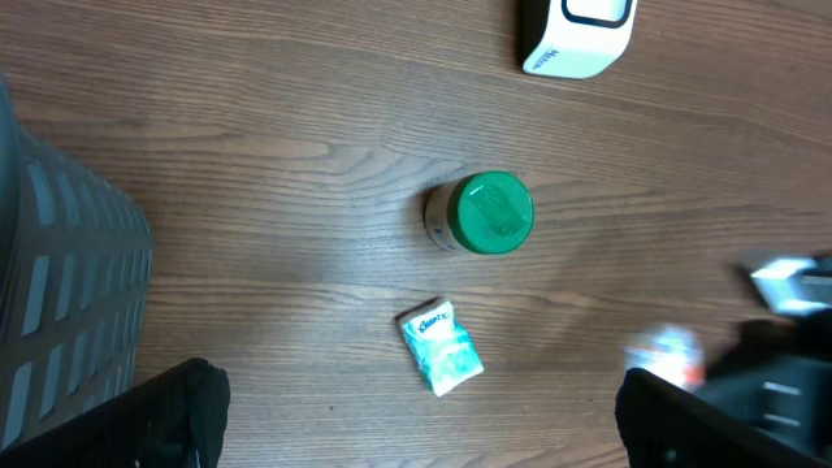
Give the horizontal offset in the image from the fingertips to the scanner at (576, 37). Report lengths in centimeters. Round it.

Right by 14 centimeters

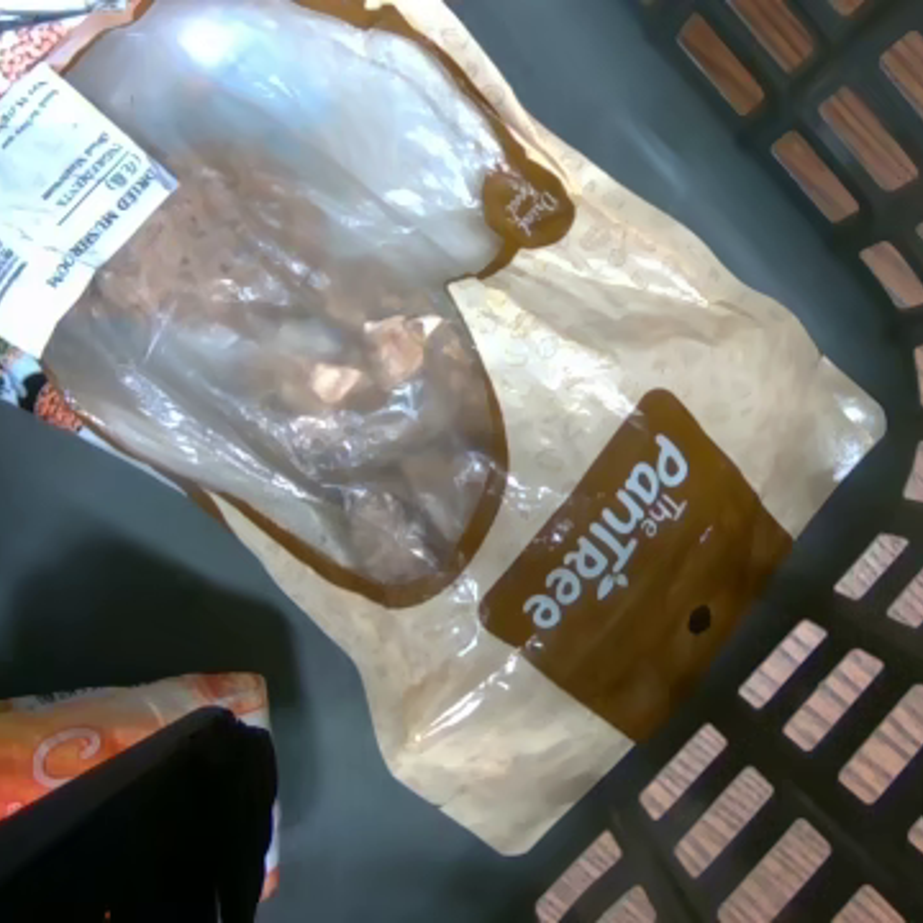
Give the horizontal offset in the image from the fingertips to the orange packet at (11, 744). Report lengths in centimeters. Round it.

Left by 11 centimeters

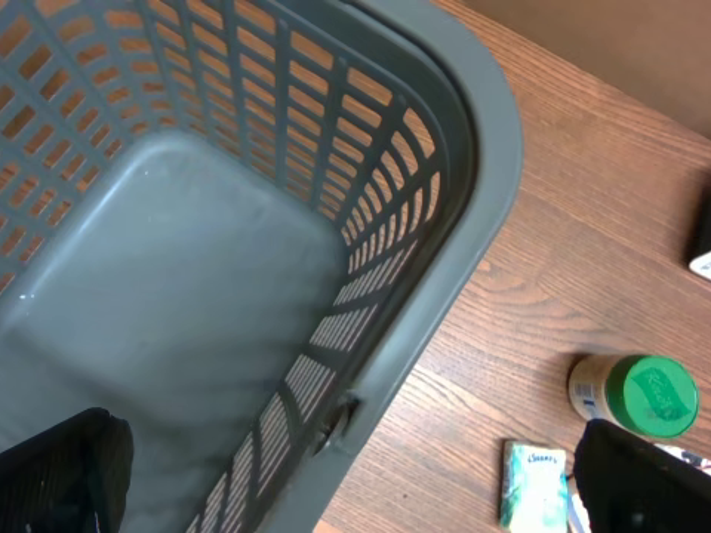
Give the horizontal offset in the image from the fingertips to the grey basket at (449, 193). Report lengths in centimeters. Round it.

Right by 4 centimeters

